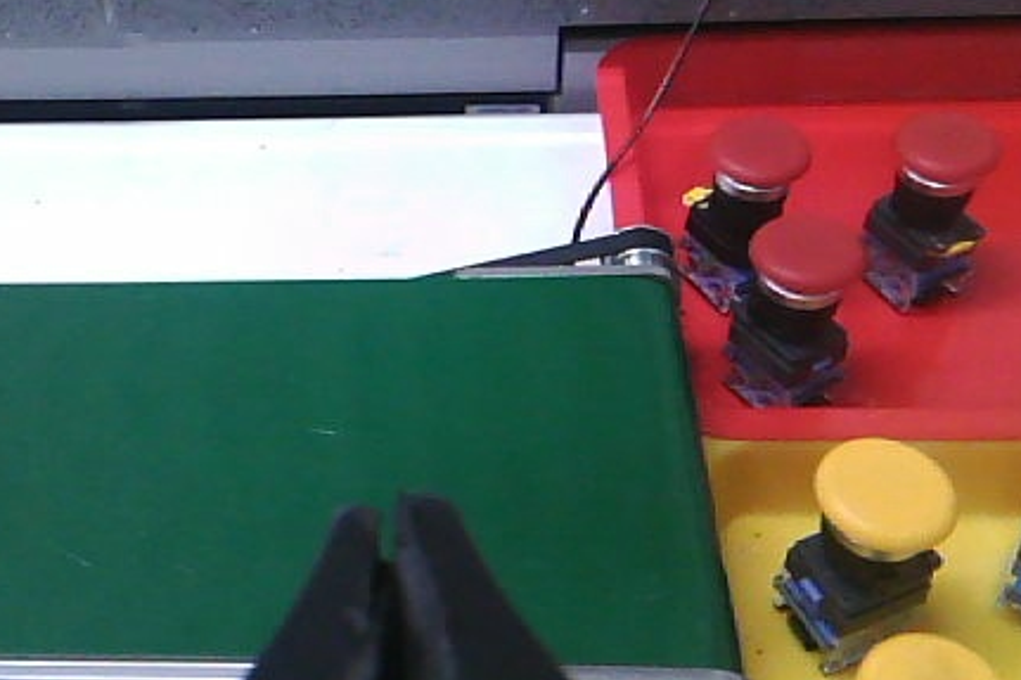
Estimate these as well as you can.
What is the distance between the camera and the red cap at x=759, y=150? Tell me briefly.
The red cap at x=759, y=150 sits about 17.4 inches away.
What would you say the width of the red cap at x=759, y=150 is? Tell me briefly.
I'd put it at 1.4 inches.
